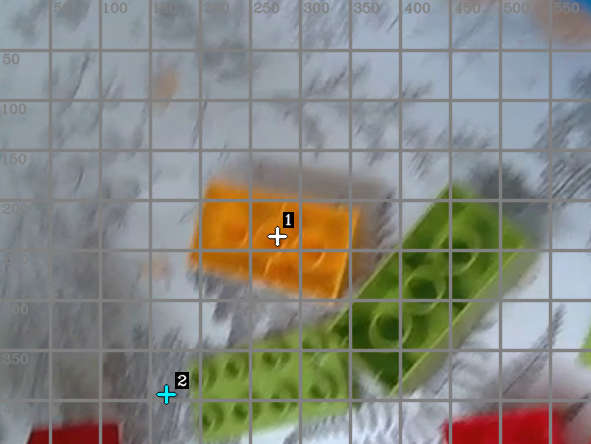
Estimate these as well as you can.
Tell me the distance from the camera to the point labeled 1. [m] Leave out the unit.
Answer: 0.259
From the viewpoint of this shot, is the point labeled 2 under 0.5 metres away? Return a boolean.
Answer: True
